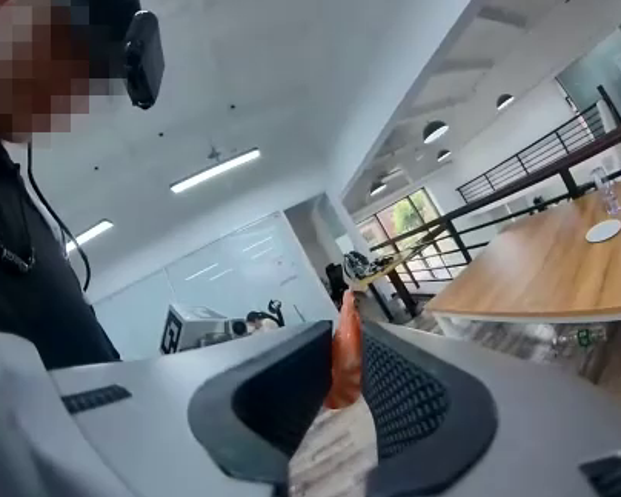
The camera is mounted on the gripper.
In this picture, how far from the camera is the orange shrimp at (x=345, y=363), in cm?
10.9 cm
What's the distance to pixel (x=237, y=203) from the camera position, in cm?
375.2 cm
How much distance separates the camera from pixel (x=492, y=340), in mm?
1390 mm
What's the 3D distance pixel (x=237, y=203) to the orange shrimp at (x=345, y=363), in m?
3.917 m
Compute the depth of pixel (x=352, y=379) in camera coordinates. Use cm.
10.8 cm
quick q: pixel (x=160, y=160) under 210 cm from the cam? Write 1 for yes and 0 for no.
0
